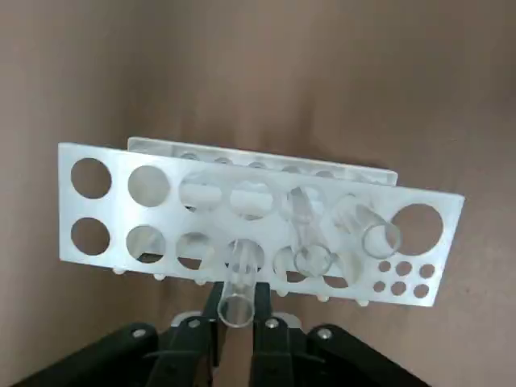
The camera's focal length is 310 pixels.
So how far away from us is the white perforated rack located at (203, 191) in this picture?
A. 4 inches
B. 7 inches
B
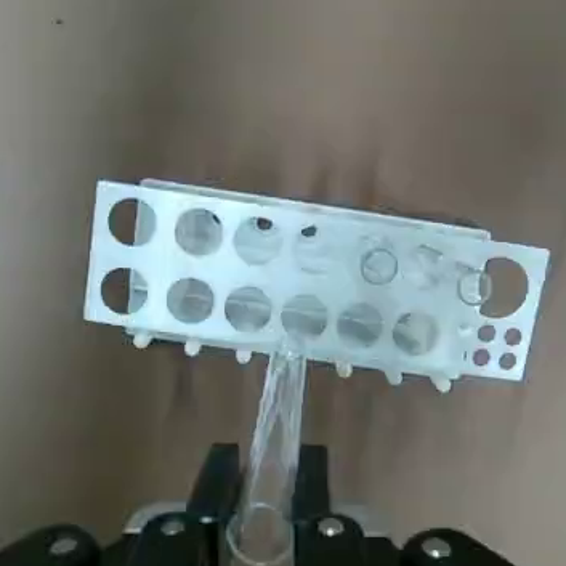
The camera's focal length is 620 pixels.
So how far away from us is the white perforated rack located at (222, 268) in this picture?
A. 6 inches
B. 12 inches
B
